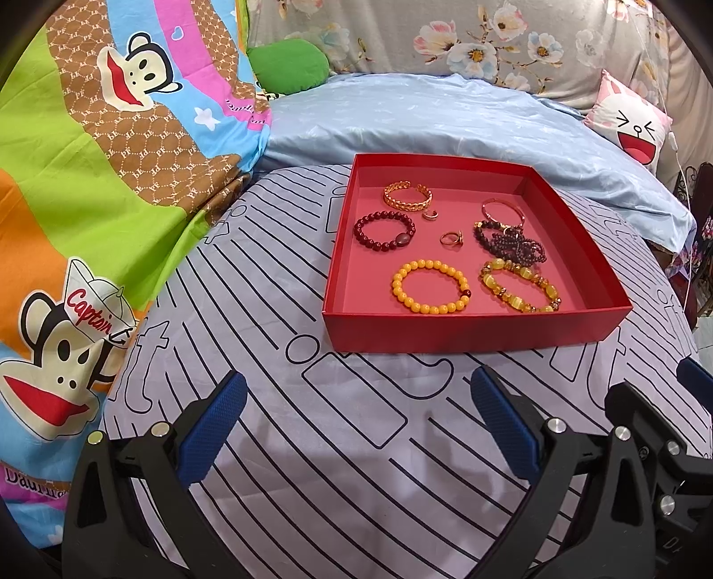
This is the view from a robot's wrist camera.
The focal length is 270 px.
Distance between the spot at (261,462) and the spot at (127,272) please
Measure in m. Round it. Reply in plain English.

The vector from the spot at (261,462) to the spot at (127,272) has a length of 0.26 metres.

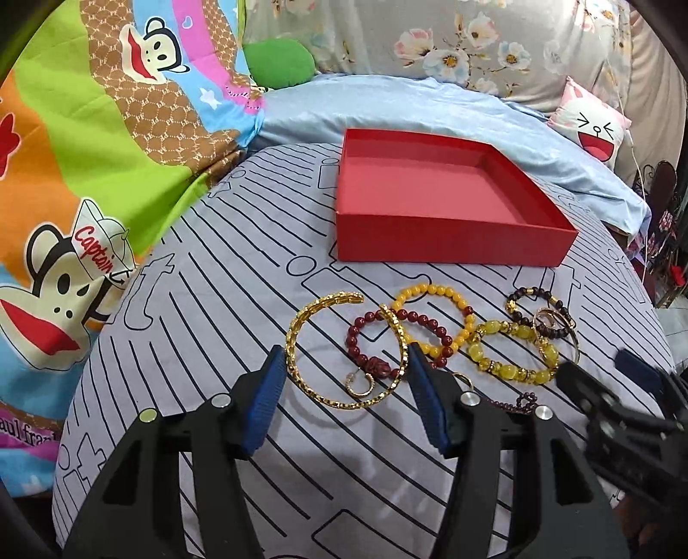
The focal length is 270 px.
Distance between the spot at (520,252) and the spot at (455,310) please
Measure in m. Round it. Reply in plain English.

The vector from the spot at (520,252) to the spot at (455,310) has a length of 0.09 metres.

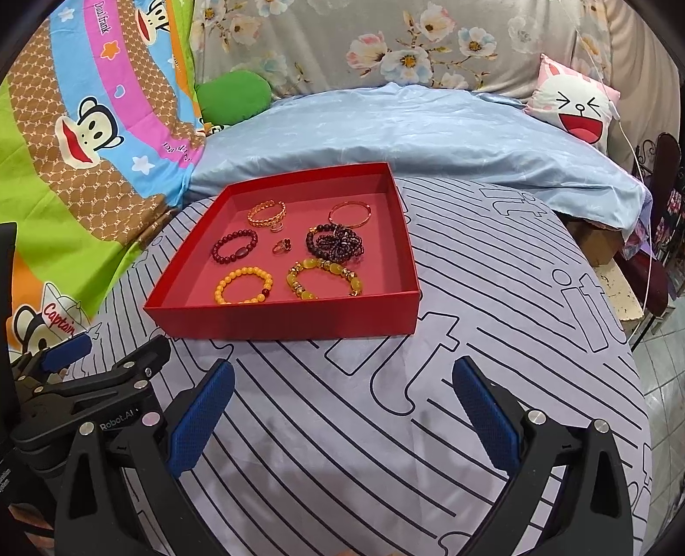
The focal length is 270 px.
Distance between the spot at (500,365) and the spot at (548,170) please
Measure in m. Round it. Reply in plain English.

The vector from the spot at (500,365) to the spot at (548,170) has a length of 0.46 metres.

